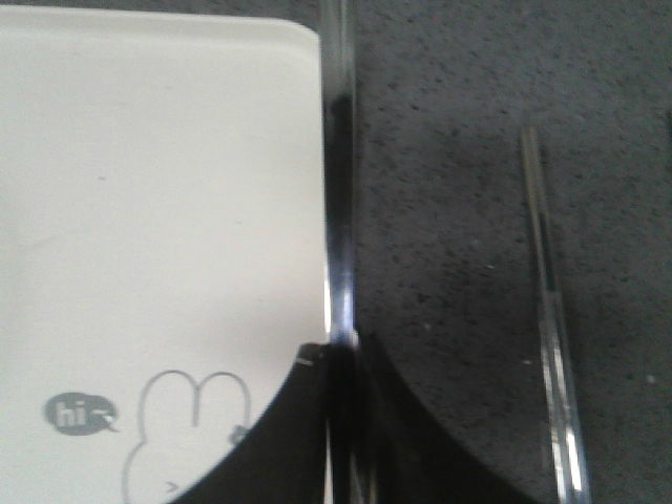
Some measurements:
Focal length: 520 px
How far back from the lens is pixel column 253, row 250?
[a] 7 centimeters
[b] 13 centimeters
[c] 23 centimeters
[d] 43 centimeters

c

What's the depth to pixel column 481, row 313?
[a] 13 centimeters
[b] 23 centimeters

b

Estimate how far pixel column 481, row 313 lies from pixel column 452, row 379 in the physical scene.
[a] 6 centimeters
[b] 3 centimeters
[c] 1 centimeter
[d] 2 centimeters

b

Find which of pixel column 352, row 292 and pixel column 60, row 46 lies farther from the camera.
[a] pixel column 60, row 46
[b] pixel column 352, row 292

a

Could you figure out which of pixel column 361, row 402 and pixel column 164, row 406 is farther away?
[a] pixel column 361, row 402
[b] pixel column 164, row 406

b

